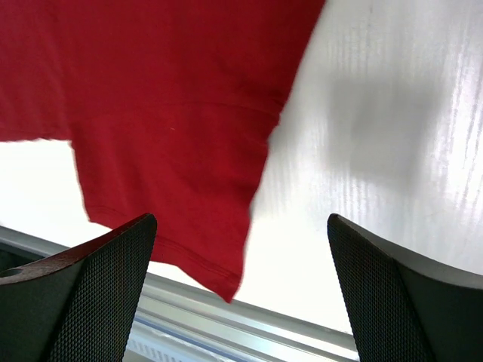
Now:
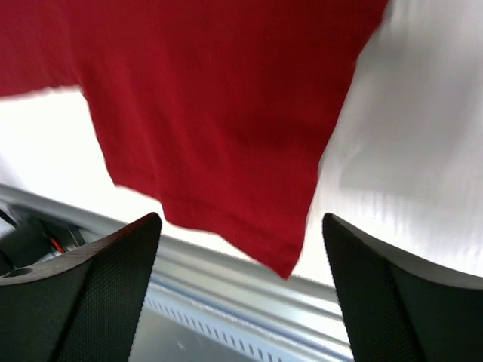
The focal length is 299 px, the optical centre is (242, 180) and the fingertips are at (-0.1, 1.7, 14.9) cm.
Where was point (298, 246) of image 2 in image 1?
[238, 275]
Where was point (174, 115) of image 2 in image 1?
[145, 167]
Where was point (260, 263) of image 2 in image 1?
[209, 290]
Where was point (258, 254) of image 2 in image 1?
[208, 282]
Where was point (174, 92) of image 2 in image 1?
[146, 150]
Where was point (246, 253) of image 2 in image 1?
[199, 281]
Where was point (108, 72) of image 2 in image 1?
[94, 131]
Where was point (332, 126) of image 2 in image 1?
[256, 182]
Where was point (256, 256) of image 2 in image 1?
[206, 284]
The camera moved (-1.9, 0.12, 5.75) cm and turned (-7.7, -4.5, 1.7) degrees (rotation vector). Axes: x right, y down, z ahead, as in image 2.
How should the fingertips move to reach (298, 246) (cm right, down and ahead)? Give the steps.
Same point in image 1: (238, 275)
Lens distortion: small
Corrected for the turn = (238, 275) rotated by (7.7, 4.5, -1.7) degrees = (263, 232)
Disparity in x = 263 - 298 = -35 px
Pixels from centre = 263 - 242 = 21 px
Depth = (focal length × move right - pixels from centre × move ahead) / disparity = (299 × (-1.9) - 21 × 5.75) / (-35) = (-568.1 - 120.75) / (-35) = -688.85 / (-35) = 19.7 cm
Right of the camera = (x - centre x) × depth / focal length = (298 - 242) × 19.7 / 299 = 3.7 cm
Down from the camera = (y - centre y) × depth / focal length = (246 - 180) × 19.7 / 299 = 4.3 cm
From the fingertips = (right, down, depth) - fingertips = (3.7, 4.3, 19.7) - (-0.1, 1.7, 14.9) = (3.8, 2.6, 4.8) cm
Between the fingers? no
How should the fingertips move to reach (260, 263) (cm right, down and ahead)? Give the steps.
Same point in image 1: (209, 290)
Lens distortion: small
Corrected for the turn = (209, 290) rotated by (7.7, 4.5, -1.7) degrees = (236, 246)
Disparity in x = 236 - 260 = -24 px
Pixels from centre = 236 - 242 = -6 px
Depth = (focal length × move right - pixels from centre × move ahead) / disparity = (299 × (-1.9) - (-6) × 5.75) / (-24) = (-568.1 - (-34.5)) / (-24) = -533.6 / (-24) = 22.2 cm
Right of the camera = (x - centre x) × depth / focal length = (260 - 242) × 22.2 / 299 = 1.3 cm
Down from the camera = (y - centre y) × depth / focal length = (263 - 180) × 22.2 / 299 = 6.2 cm
From the fingertips = (right, down, depth) - fingertips = (1.3, 6.2, 22.2) - (-0.1, 1.7, 14.9) = (1.4, 4.5, 7.3) cm
Between the fingers? no
